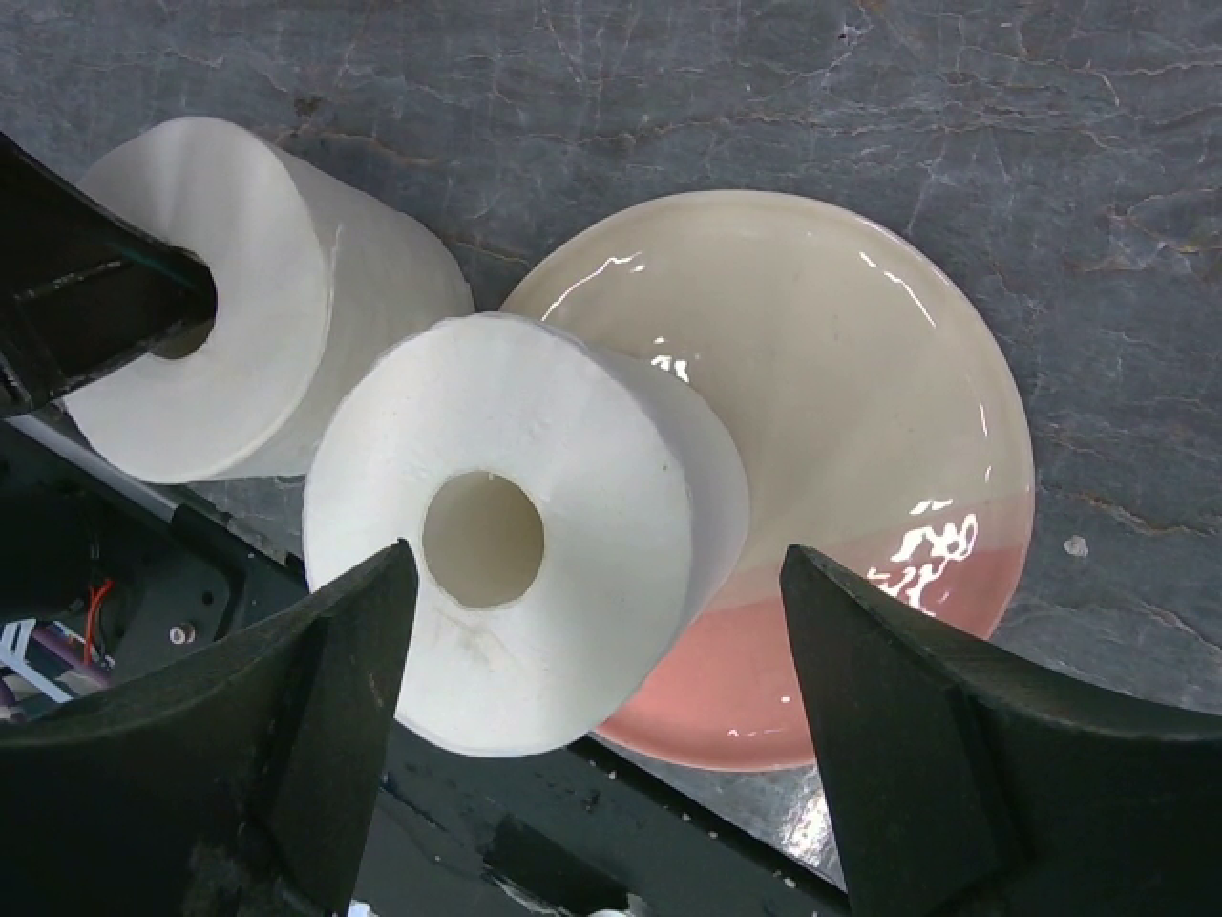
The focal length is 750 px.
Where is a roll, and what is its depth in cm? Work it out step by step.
Position in the image: (562, 486)
Edge pixels: (349, 395), (664, 652)
Size in pixels = sqrt((664 - 349)^2 + (652 - 395)^2) = 407 px
Actual size: about 10.6 cm
Distance from the camera = focal length * actual size / size in pixels = 750 * 10.6 / 407 = 19.5 cm
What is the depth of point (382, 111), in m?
0.319
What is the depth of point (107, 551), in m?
0.356
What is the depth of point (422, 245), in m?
0.274
